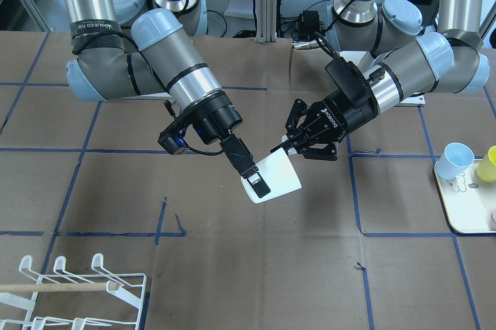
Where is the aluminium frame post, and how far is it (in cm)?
(267, 10), 109.4 cm
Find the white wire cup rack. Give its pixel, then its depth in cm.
(44, 300), 74.9 cm
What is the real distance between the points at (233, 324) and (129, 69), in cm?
54.4
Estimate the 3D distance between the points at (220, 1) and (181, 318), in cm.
222.0
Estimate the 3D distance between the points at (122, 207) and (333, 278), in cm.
54.7
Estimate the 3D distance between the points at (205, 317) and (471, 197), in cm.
73.3
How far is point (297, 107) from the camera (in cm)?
60.4
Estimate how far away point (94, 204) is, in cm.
86.9
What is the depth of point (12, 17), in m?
2.401
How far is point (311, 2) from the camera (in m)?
2.377
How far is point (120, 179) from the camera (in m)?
0.907
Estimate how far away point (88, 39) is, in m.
0.570
